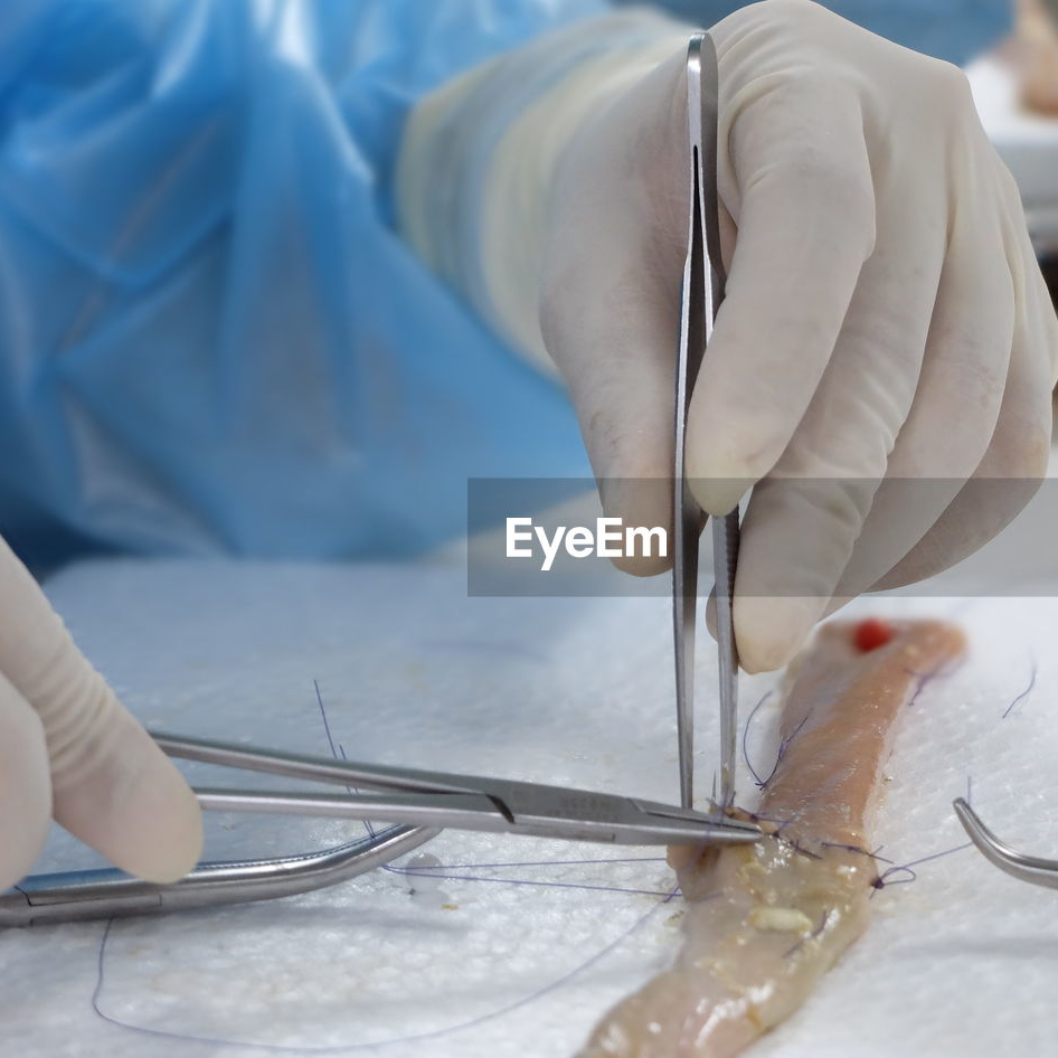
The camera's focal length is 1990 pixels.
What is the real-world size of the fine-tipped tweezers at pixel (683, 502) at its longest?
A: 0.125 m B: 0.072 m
A
